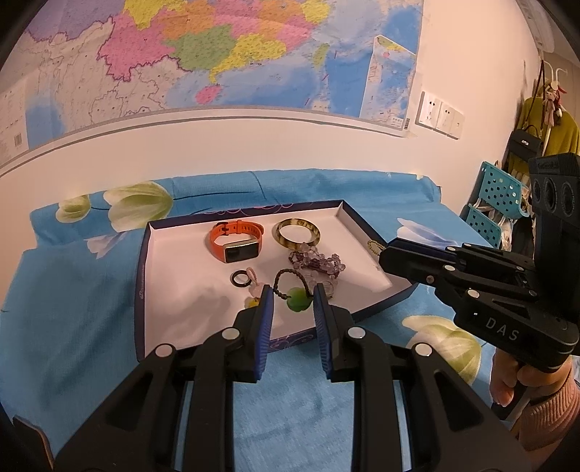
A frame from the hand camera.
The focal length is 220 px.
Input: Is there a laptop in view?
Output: No, there isn't
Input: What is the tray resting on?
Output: A blue floral tablecloth
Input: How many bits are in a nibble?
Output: Four bits
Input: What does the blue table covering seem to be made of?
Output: Fabric
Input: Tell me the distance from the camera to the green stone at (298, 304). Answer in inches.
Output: By my estimate, the green stone at (298, 304) is 4.9in from the camera.
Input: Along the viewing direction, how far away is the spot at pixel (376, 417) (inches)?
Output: The distance from the camera to the spot at pixel (376, 417) is 1.6in.
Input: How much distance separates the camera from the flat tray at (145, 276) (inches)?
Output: The depth of the flat tray at (145, 276) is 7.8in.
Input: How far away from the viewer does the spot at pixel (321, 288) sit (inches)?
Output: The z-distance from the camera to the spot at pixel (321, 288) is 4.5in.
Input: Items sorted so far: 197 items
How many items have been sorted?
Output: 197 items
